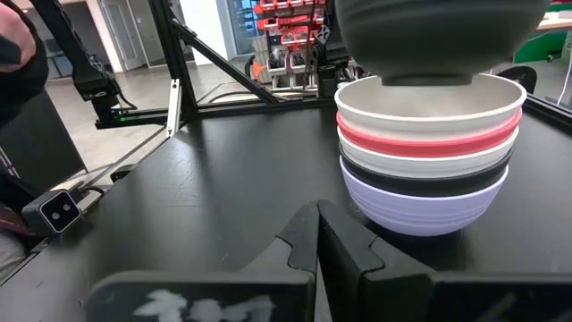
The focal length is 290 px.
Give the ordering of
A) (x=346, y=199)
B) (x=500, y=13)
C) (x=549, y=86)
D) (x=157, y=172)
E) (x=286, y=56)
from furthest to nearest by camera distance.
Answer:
(x=549, y=86) → (x=286, y=56) → (x=157, y=172) → (x=346, y=199) → (x=500, y=13)

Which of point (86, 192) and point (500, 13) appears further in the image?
point (86, 192)

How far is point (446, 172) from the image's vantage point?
19.5cm

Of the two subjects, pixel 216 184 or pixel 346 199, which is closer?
pixel 346 199

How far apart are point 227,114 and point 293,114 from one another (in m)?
0.168

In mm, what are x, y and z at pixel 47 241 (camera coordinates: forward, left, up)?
(352, 294, -96)

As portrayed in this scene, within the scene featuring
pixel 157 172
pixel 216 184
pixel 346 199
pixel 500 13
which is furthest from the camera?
pixel 157 172

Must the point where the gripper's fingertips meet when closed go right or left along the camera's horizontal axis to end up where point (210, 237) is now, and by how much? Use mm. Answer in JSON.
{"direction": "left", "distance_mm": 94}

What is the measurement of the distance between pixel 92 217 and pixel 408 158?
39.8 cm

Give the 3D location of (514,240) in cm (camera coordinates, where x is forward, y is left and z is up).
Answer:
(25.3, -20.1, -6.8)

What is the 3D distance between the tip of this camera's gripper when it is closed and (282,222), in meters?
0.218

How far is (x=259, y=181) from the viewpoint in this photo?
403 mm

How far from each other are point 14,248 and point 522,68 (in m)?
0.970

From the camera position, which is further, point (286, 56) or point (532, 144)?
point (286, 56)

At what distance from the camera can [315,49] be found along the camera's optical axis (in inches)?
25.04

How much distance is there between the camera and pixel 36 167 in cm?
194.8

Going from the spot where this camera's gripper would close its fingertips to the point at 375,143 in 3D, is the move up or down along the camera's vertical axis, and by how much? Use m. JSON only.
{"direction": "up", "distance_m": 0.032}

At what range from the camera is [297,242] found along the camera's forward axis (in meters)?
0.070

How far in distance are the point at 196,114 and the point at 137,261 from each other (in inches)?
17.86

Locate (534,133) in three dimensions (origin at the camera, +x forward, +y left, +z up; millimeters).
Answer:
(404, -350, 41)

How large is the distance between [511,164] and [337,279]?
380 millimetres

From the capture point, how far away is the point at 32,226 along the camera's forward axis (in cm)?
33.1

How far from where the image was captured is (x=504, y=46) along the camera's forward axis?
0.181 m

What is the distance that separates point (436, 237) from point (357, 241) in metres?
0.241

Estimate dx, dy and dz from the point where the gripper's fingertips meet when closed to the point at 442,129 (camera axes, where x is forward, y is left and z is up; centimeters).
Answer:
(7.3, -8.8, 4.0)

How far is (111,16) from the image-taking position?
15.207 ft

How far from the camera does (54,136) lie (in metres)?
2.144
